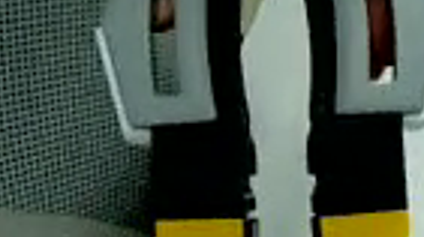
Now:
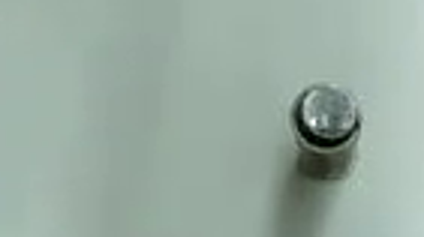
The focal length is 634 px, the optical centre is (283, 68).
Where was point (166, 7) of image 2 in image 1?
out of view
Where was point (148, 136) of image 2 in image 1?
out of view
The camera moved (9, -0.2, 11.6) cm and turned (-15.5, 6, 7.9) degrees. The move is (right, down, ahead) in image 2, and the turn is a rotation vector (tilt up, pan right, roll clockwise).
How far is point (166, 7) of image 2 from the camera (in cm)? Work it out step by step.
Same point in image 1: out of view, so can't triangulate
Depth by eye ≈ 20.9 cm
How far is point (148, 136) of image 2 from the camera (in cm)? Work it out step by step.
Same point in image 1: out of view, so can't triangulate
Depth by eye ≈ 19.7 cm
